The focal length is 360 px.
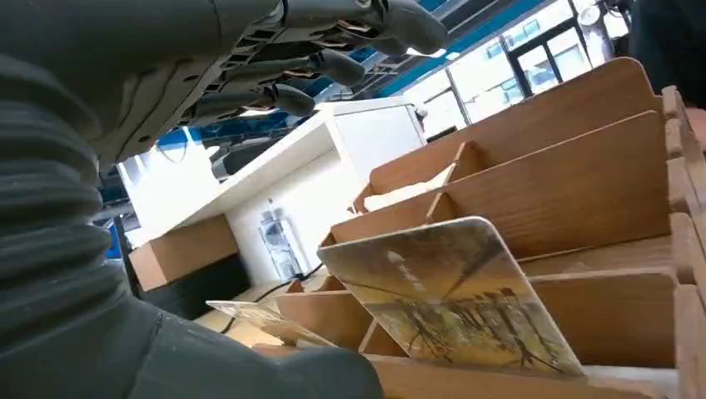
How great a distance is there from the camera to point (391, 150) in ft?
1.77

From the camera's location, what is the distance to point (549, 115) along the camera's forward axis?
0.669 feet

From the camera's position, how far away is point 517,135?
0.717 ft

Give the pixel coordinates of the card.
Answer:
[454, 300]

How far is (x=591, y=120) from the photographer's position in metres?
0.19

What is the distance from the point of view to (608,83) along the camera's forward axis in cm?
18.1

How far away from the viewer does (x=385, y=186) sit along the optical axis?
1.009 feet

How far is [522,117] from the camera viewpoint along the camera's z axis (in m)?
0.21
